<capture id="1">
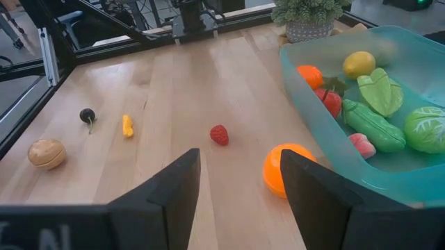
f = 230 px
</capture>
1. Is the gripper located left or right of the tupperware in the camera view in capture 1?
Left.
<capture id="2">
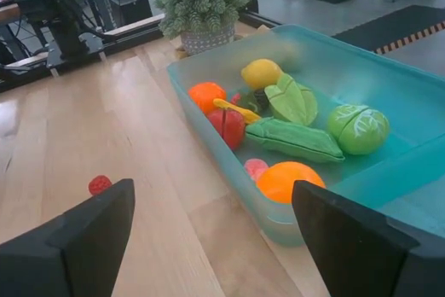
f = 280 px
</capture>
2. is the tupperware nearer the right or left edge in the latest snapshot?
Right.
